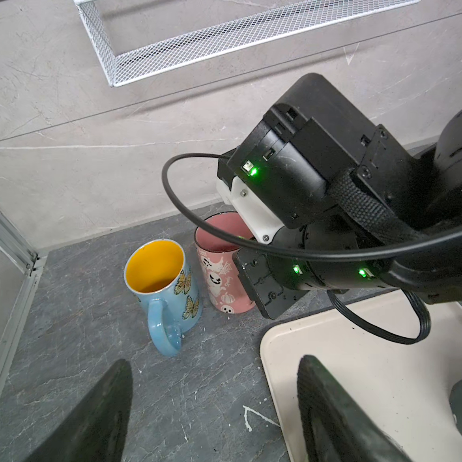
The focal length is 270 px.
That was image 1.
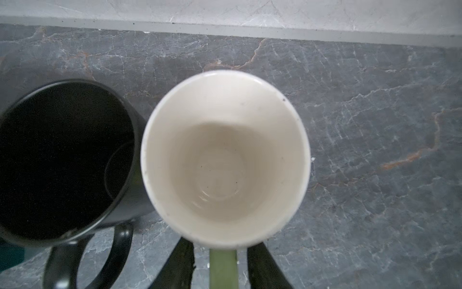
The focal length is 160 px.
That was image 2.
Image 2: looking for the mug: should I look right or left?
left
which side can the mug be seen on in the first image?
left
